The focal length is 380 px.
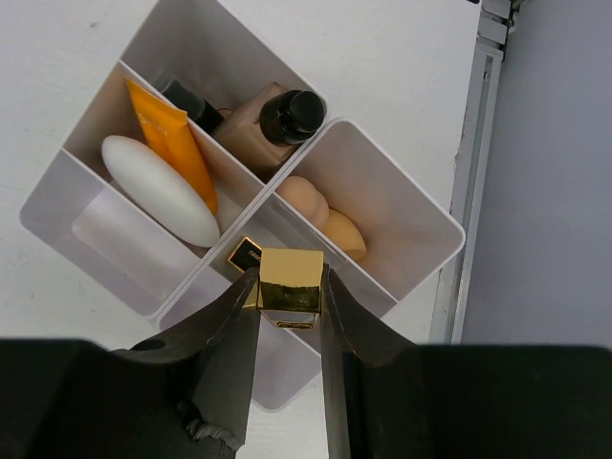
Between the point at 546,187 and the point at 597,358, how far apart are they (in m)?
0.348

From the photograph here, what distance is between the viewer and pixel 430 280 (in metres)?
0.346

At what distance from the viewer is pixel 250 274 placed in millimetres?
134

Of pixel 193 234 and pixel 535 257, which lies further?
pixel 535 257

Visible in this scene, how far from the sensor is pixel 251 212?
19.4 centimetres

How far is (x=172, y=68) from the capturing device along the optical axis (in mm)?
221

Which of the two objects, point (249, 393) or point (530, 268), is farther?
point (530, 268)

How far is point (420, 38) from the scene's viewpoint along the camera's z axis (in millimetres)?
351

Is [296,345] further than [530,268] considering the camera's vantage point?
No

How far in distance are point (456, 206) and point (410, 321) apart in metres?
0.127

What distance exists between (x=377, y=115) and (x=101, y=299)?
0.893 feet

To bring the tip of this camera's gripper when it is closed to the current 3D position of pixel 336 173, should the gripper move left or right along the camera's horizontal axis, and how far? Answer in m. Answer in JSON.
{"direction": "right", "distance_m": 0.025}

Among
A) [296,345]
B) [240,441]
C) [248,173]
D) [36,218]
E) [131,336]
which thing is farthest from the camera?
[131,336]

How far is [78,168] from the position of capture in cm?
20.6

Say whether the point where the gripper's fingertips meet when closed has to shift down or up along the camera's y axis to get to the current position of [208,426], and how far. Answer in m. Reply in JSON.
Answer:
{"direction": "down", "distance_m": 0.019}

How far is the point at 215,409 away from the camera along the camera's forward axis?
0.073 meters

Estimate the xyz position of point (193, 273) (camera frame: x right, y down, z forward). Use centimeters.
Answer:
(-6.2, 2.1, 20.4)

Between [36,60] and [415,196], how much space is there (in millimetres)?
285

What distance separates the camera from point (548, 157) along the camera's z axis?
1.080ft

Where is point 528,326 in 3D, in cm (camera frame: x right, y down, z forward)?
(18.6, 7.7, 31.1)

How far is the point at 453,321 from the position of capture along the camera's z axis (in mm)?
367

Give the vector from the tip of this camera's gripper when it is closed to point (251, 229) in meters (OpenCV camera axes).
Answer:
(-0.037, -0.021, 0.147)

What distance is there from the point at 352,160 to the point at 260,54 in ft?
0.240

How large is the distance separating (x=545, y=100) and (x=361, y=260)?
23.8 centimetres

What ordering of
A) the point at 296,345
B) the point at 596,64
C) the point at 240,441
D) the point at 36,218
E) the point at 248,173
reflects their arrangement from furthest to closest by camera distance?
the point at 596,64 > the point at 296,345 > the point at 36,218 > the point at 248,173 > the point at 240,441

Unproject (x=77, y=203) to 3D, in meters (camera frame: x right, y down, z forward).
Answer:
(-0.155, -0.022, 0.252)

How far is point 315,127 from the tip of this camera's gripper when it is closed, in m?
0.066
